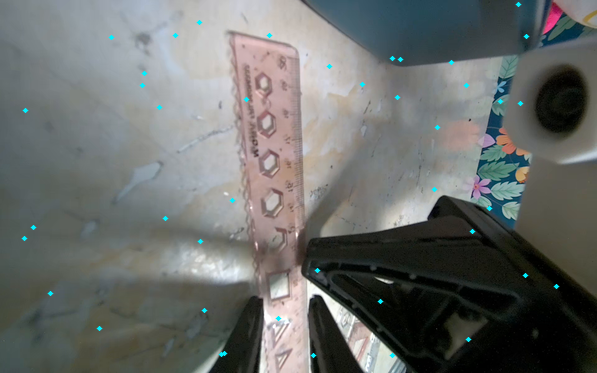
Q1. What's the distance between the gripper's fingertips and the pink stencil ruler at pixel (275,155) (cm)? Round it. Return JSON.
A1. {"value_cm": 6}

